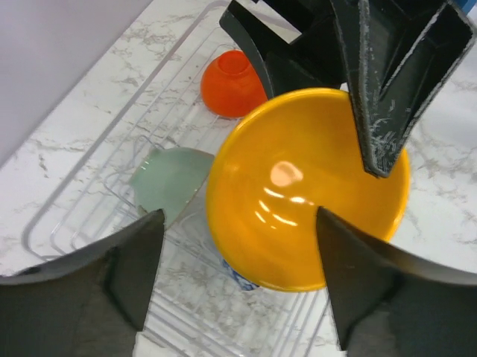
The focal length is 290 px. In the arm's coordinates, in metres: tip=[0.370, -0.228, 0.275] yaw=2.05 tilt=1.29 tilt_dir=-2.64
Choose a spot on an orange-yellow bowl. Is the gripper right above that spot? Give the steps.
Orange-yellow bowl: at (288, 161)
Where the gripper would land: (241, 222)
Offset right in the picture ≈ 0.028 m
Offset up in the picture ≈ 0.036 m
Picture right, in the arm's axes = (cos(yaw), sin(yaw)) = (cos(2.05), sin(2.05)) = (-0.461, 0.887)
Picture up, in the arm's axes = (-sin(yaw), cos(yaw)) = (-0.887, -0.461)
Move = offset right × picture right + offset up × picture up = 0.028 × (-0.461, 0.887) + 0.036 × (-0.887, -0.461) = (-0.045, 0.008) m
Goal = tip + move = (0.370, -0.228) + (-0.045, 0.008) = (0.325, -0.220) m
Length of the move = √((-0.045)² + 0.008²) = 0.046 m
Lined up (within 0.02 m)? 0.046 ≥ 0.02, so no
